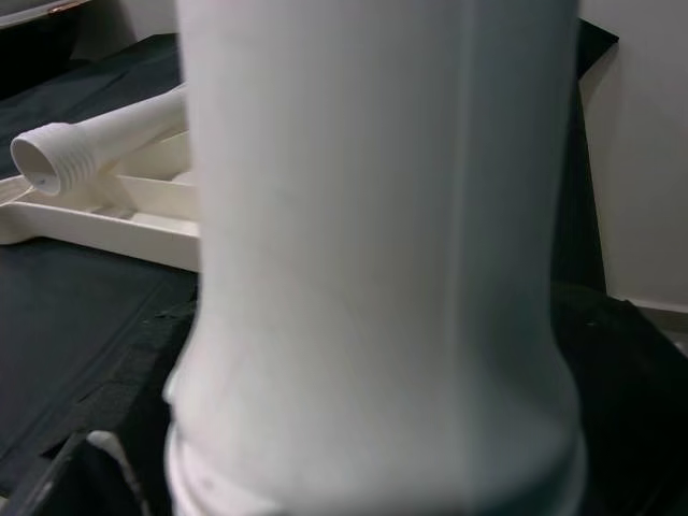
Between the point at (75, 233) and the point at (6, 416), the object deeper in the scene is the point at (75, 233).
From the viewpoint of this photo, the point at (404, 112) is 52mm away.
From where the picture was taken, the point at (124, 142) is about 380mm away.
